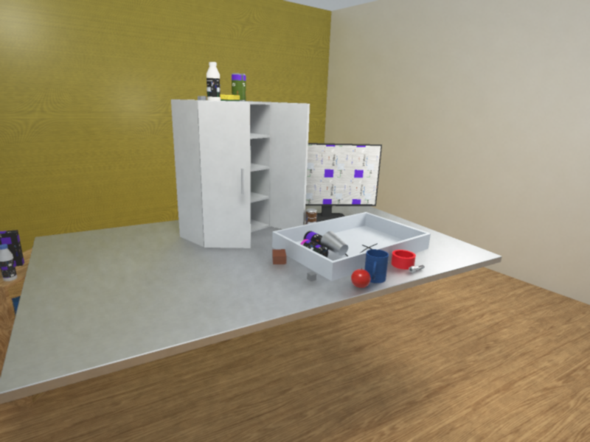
> Estimate the distance from the camera to the mug at <377, 265>. I need it in m. No need to be exact.
Approximately 1.4 metres.
> How far is the spot at <352, 200> from the mug at <377, 265>? I need it in m. No need to be exact.
Around 0.8 metres, point to point.
> Give me the depth of the block at <279, 256>. I need it in m. No need to be exact.
Depth: 1.5 metres.
> Can you tell how far the bottle at <213, 82> is from the camera? I need it in m. No need to be exact.
Estimated at 1.6 metres.
> How far away from the viewer does the spot at <201, 244> sit? I need it in m. No need to be exact.
Estimated at 1.7 metres.
> Distance from the spot at <349, 209> to the block at <279, 256>? I need it in m. No need to be exact.
Somewhere around 0.9 metres.
